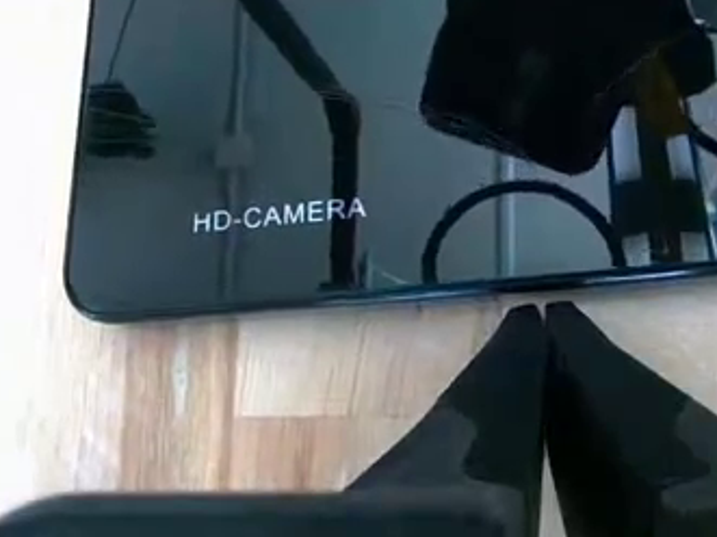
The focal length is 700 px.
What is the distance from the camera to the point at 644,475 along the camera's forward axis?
0.060 m

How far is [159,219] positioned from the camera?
134 mm

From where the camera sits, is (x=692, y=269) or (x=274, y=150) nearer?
(x=692, y=269)

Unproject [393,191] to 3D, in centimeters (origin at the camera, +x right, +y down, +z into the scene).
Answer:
(0.6, -1.3, 12.3)

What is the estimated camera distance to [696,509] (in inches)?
2.01

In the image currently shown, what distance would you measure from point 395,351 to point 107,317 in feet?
0.169

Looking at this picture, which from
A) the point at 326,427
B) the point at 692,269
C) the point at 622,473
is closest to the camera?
the point at 622,473

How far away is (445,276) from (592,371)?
4.1 cm

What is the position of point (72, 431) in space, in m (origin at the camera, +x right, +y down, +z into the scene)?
(-0.051, 0.029, 0.141)

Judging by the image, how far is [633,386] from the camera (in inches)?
2.93

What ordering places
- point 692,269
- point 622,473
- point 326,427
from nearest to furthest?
1. point 622,473
2. point 692,269
3. point 326,427

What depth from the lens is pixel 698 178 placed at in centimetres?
10.8

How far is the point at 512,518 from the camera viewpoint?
36 mm

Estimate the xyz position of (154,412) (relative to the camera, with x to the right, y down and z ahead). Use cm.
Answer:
(-3.6, 2.6, 13.7)

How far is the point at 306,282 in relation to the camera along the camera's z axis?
124mm

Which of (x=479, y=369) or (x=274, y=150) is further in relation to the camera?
(x=274, y=150)

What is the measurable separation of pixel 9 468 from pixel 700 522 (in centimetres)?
12.8

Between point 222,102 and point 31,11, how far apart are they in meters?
0.058

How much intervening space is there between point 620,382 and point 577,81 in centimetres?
6.2

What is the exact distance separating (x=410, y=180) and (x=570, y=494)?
0.193ft

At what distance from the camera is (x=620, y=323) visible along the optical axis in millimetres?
114

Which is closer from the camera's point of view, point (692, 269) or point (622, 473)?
point (622, 473)

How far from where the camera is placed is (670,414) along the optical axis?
6.7cm
